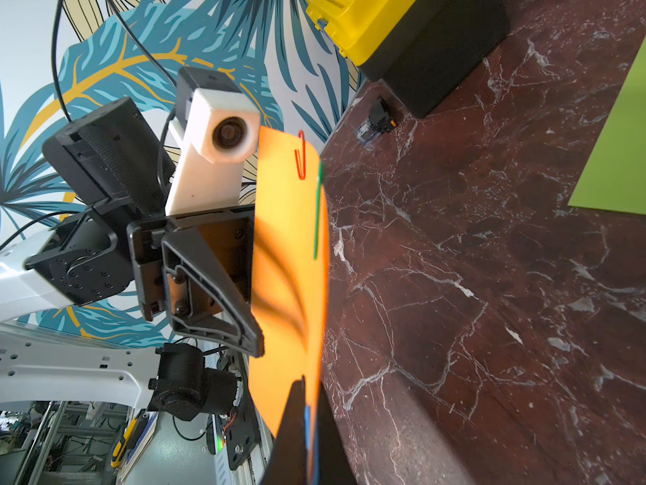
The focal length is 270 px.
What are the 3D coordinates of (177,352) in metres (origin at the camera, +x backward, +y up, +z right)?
(-0.406, -0.158, -0.225)

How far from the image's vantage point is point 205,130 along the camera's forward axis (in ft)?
0.454

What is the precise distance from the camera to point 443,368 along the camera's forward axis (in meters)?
0.267

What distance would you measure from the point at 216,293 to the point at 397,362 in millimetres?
229

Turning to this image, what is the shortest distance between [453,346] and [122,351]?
422mm

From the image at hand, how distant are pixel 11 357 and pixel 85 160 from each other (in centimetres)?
29.1

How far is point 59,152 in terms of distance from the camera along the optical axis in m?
0.178

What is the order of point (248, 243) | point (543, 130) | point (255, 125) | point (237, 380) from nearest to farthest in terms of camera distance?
point (255, 125), point (248, 243), point (543, 130), point (237, 380)

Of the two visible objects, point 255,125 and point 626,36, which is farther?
point 626,36

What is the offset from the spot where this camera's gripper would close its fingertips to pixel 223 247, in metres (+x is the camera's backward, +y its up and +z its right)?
(-0.087, 0.046, -0.062)

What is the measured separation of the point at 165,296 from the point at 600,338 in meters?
0.301

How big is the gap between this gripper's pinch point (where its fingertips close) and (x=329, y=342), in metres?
0.292

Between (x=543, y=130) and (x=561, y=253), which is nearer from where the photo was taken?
(x=561, y=253)

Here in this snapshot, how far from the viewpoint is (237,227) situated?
0.183 metres

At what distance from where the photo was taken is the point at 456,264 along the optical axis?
29.7cm

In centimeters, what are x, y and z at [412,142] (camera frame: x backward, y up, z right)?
(-41.2, 13.9, 13.1)

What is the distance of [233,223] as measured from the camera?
0.181 metres

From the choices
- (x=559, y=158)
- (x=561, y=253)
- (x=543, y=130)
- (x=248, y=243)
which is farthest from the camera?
(x=543, y=130)

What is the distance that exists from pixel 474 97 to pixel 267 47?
0.419 meters

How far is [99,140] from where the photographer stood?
17.5 centimetres

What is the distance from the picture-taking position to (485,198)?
302mm

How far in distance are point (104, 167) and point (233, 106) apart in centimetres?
12.2

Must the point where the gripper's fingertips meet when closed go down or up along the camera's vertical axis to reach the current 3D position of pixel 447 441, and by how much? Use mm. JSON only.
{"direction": "down", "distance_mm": 109}

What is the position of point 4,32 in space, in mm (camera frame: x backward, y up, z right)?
(-385, 305, -497)

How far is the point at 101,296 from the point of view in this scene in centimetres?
23.0

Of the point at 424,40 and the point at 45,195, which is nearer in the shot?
the point at 424,40

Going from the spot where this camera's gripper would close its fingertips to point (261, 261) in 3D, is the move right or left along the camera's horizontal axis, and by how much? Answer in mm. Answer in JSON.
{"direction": "left", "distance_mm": 29}
